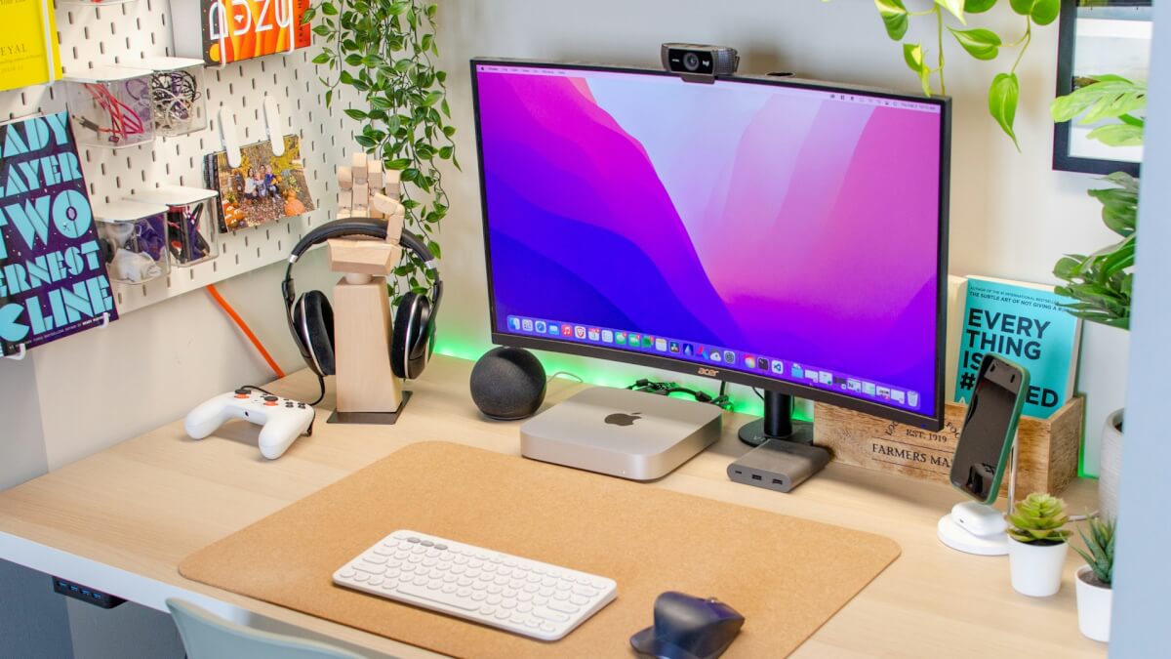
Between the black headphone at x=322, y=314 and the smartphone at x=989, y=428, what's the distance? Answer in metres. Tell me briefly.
approx 0.87 m

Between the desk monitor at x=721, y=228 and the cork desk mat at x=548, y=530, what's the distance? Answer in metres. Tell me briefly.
approx 0.40 m

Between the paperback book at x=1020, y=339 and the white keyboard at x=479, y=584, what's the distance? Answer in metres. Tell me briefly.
approx 0.69 m

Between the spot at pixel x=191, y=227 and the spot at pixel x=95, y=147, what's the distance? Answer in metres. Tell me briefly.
approx 0.17 m

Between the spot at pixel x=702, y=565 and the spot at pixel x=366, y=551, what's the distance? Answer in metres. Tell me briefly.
approx 0.36 m

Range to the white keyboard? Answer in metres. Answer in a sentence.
The camera is 2.10 m from the white keyboard.

